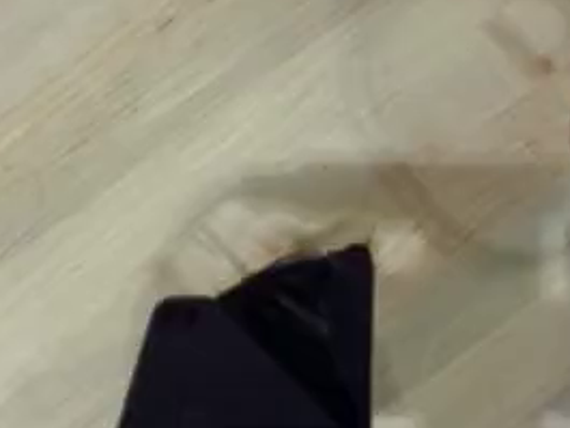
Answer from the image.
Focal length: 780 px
Q: how far away is pixel <67, 355> from the camera in this shot
Round it.
A: 0.43 metres.
Q: Guess how far pixel <431, 214> is from the lens. Round it.
A: I'd estimate 0.41 metres.
Q: Tell me how far into the scene pixel <52, 381> sits, measured from the camera. Round it.
A: It's roughly 0.43 metres from the lens.
Q: Estimate the camera's range to pixel <510, 381>. Round it.
A: Pixel <510, 381> sits about 0.41 metres away.
